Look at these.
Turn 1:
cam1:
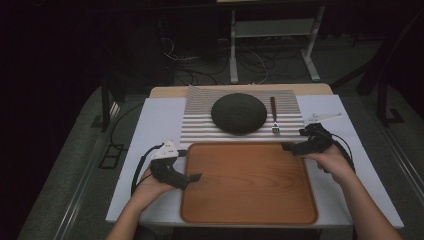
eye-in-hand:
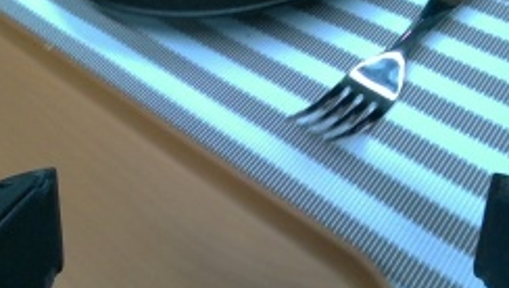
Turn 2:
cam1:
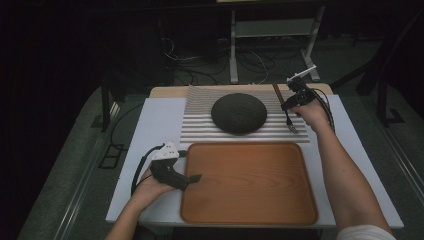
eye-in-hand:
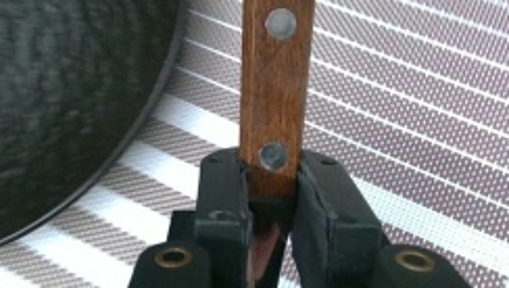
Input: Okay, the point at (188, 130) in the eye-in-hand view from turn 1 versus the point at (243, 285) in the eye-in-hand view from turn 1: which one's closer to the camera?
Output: point at (243, 285) in the eye-in-hand view from turn 1
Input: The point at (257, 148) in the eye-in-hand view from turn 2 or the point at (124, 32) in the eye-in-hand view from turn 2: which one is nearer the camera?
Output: point at (257, 148) in the eye-in-hand view from turn 2
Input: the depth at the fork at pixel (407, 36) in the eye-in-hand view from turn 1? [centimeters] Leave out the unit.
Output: 21
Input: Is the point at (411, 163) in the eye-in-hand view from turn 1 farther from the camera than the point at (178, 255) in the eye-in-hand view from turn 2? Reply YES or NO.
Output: YES.
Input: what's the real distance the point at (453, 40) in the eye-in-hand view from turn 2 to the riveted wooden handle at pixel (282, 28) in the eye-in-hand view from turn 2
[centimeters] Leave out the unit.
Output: 14
